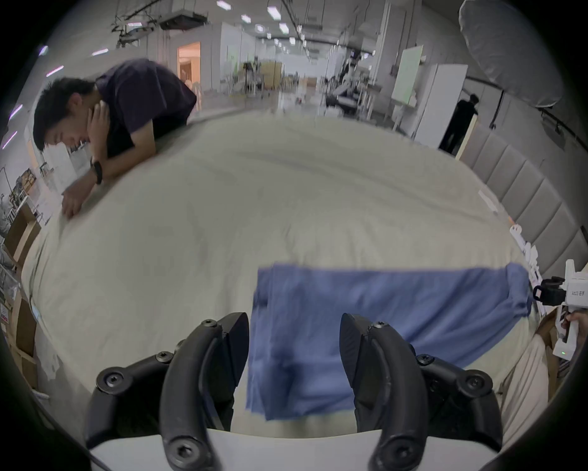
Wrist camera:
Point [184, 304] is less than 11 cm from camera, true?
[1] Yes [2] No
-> 2
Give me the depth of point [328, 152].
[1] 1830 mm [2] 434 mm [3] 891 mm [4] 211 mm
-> 2
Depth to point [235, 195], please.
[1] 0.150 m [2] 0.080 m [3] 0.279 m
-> 3
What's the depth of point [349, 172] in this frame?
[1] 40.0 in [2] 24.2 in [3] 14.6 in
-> 3
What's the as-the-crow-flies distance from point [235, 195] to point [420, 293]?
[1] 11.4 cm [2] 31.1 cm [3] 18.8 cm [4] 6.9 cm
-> 2
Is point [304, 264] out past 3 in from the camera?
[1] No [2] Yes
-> 2
